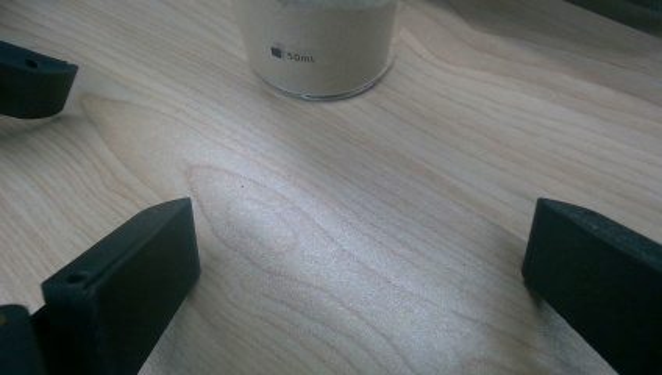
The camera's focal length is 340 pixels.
Camera distance of the point at (x=505, y=264)? No need to be exact.
Answer: 9cm
Estimate the camera's range to the point at (x=220, y=341). No need to be exact.
Answer: 9cm
Which of the point at (x=355, y=288) and the point at (x=233, y=71) is the camera farther from?
Answer: the point at (x=233, y=71)
In this photo, does the point at (x=280, y=210) lie less than 30cm from the point the shot was taken from? Yes or no?
Answer: yes
What's the 3D distance the point at (x=280, y=210) to the point at (x=551, y=360)? No need to be exact.
Answer: 8cm
